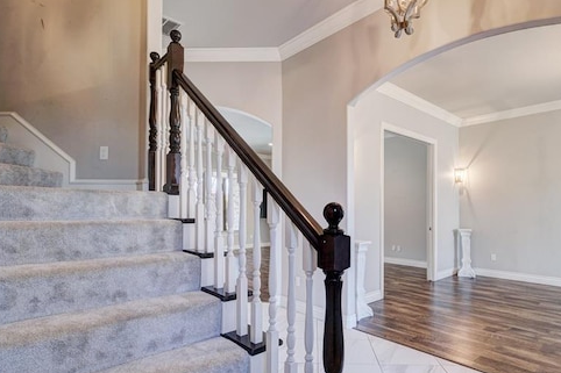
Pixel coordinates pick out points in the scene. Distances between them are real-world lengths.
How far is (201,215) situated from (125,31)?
2208 millimetres

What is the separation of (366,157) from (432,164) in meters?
1.82

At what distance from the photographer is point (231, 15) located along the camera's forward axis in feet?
11.5

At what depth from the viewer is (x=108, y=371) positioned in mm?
1250

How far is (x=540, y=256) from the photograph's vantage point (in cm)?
488

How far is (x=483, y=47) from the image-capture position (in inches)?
131

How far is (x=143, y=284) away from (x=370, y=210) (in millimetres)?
3255

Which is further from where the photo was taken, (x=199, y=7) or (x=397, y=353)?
(x=199, y=7)

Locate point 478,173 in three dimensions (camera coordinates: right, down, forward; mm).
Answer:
(3572, -224, 5696)

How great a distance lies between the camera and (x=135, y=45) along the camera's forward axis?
3.17 m

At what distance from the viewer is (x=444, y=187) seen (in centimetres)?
553

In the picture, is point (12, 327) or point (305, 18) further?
point (305, 18)

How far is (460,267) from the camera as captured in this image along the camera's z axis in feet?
18.4

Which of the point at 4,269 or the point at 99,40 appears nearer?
the point at 4,269

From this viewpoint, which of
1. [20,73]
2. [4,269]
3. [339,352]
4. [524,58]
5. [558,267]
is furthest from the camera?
[558,267]

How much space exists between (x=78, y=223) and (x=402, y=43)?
2670mm

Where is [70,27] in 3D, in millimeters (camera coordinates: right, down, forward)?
(-1800, -1364, 3087)

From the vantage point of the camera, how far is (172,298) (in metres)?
1.59

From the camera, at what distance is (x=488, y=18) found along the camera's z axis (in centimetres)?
221

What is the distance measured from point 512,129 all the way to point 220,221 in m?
5.66

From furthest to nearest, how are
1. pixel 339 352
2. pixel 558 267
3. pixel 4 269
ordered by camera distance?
1. pixel 558 267
2. pixel 4 269
3. pixel 339 352

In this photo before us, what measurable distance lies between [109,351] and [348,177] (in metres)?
2.55

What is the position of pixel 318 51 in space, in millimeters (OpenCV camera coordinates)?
(430, -1476, 3713)
